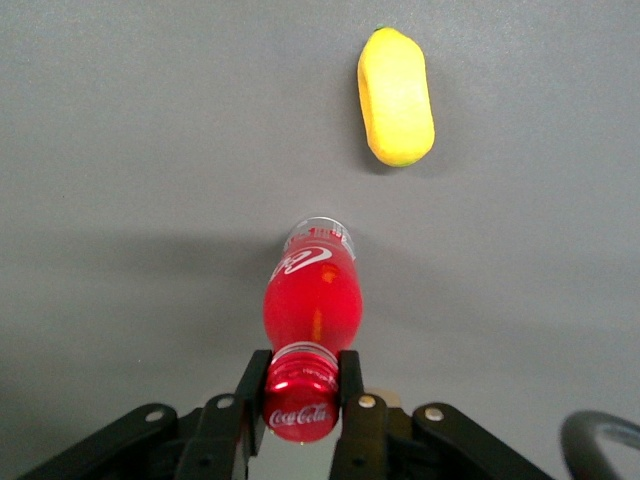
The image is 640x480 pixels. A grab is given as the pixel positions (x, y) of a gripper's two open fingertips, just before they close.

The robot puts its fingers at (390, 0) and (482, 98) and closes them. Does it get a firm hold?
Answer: No

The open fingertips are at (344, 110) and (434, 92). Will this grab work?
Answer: Yes

